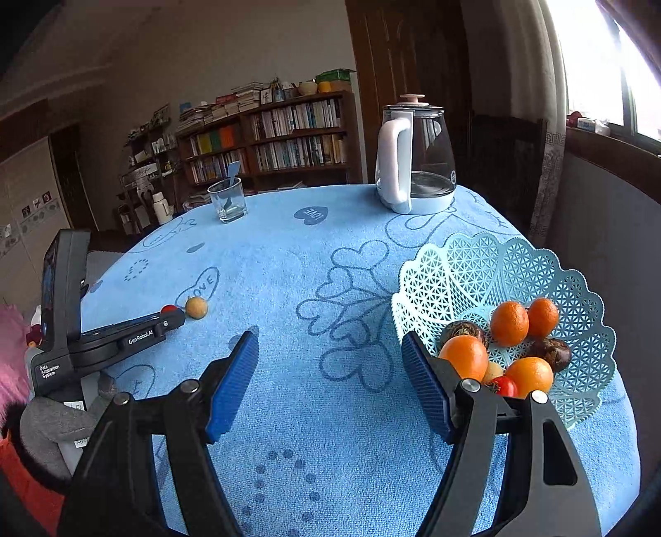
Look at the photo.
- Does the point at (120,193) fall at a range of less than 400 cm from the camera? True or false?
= true
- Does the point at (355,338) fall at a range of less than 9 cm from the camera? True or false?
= false
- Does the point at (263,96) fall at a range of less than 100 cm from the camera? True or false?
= false
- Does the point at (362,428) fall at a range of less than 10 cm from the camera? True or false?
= false
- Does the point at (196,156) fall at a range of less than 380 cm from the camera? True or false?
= true
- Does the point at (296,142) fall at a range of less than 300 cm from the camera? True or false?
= true
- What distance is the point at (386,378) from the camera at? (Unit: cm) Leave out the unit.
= 18
